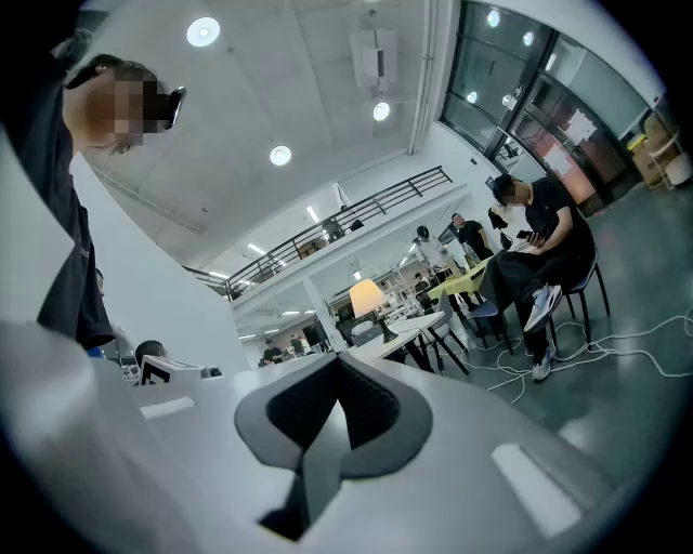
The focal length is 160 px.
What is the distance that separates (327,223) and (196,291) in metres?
3.553

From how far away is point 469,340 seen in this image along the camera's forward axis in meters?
1.610

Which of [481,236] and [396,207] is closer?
[481,236]

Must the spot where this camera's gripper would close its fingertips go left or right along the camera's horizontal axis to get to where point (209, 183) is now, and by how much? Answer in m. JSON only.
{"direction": "left", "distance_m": 3.375}

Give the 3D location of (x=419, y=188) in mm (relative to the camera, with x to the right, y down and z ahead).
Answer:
(2266, -2489, 4236)

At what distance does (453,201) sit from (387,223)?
7.195 ft

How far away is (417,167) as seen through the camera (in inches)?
174.98

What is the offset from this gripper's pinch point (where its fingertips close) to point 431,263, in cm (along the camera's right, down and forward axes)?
(146.6, -22.0, 238.0)

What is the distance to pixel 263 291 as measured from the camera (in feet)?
13.753

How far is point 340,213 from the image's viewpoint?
4.448 m

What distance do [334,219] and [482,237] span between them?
357.0cm

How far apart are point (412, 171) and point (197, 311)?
6.102m

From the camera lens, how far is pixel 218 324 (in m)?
1.877

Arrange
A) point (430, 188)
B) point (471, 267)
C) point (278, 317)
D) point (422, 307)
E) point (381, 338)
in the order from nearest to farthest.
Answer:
1. point (381, 338)
2. point (471, 267)
3. point (422, 307)
4. point (430, 188)
5. point (278, 317)

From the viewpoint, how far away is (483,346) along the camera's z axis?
129.3 cm

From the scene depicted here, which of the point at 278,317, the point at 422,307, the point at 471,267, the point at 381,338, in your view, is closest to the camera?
the point at 381,338

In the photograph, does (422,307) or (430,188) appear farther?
(430,188)

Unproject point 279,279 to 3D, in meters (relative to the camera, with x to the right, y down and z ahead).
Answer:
(-1.616, 0.158, 4.105)

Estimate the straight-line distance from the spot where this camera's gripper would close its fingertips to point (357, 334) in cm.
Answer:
116.1

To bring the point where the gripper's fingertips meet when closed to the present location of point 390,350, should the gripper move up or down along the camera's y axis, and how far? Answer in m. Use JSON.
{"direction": "down", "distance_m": 0.291}

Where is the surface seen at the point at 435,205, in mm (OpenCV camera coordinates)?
(2586, -1899, 3985)

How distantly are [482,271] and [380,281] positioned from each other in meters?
2.700

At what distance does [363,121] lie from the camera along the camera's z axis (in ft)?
11.264

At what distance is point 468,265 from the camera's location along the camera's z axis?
1.794m

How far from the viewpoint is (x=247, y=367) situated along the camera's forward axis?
1911 mm

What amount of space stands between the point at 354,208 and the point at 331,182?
1.229m

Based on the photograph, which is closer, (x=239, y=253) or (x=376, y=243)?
(x=376, y=243)
